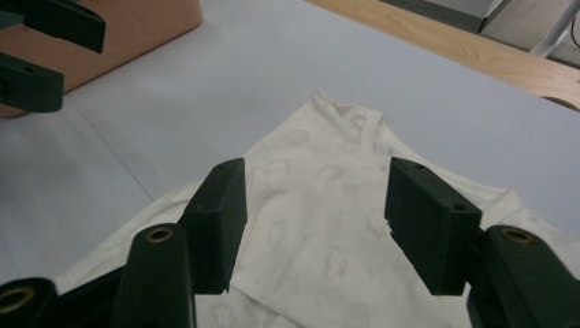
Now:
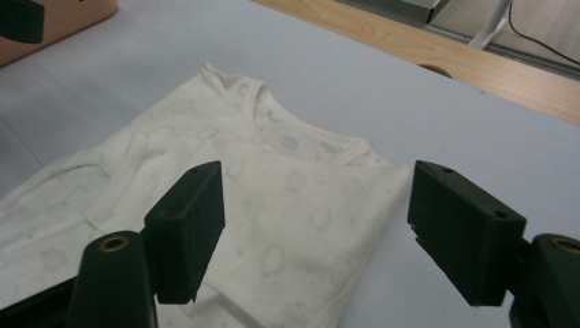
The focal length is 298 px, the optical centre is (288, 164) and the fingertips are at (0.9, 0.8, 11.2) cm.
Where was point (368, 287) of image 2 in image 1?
out of view
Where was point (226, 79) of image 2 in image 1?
[339, 108]
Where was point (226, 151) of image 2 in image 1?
[356, 195]
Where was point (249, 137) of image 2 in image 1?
[379, 180]
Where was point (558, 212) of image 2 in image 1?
out of view
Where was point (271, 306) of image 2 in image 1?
out of view
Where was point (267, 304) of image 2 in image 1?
out of view
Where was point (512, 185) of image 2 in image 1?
out of view
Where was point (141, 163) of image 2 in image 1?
[262, 204]
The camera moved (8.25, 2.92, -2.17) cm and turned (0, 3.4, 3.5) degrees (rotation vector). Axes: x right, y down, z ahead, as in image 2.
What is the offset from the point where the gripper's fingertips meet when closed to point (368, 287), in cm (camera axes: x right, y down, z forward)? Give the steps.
Match in image 1: out of view, so can't triangulate
Estimated depth ≈ 17.2 cm
Right of the camera = (x − centre x) × depth / focal length = (368 − 288) × 17.2 / 298 = 4.6 cm
Down from the camera = (y − centre y) × depth / focal length = (287 − 164) × 17.2 / 298 = 7.1 cm
Offset = (right, down, depth) − fingertips = (4.6, 7.1, 17.2) − (0.9, 0.8, 11.2) = (3.7, 6.3, 6.0) cm
Would closing now pinch that exact spot? no
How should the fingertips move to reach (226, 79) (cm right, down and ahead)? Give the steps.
Match in image 1: (339, 108)
Lens distortion: small
With the camera's turn undone = (339, 108) rotated by (0, -3.4, -3.5) degrees = (317, 106)
Disparity in x = 317 − 226 = 91 px
Pixels from centre = 317 − 288 = 29 px
Depth = (focal length × move right − pixels from centre × move ahead) / disparity = (298 × 8.25 − 29 × (-2.17)) / 91 = (2458.5 − (-62.93)) / 91 = 2521.43 / 91 = 27.7 cm
Right of the camera = (x − centre x) × depth / focal length = (226 − 288) × 27.7 / 298 = -5.8 cm
Down from the camera = (y − centre y) × depth / focal length = (79 − 164) × 27.7 / 298 = -7.9 cm
Offset = (right, down, depth) − fingertips = (-5.8, -7.9, 27.7) − (0.9, 0.8, 11.2) = (-6.7, -8.7, 16.5) cm
Would closing now pinch that exact spot? no
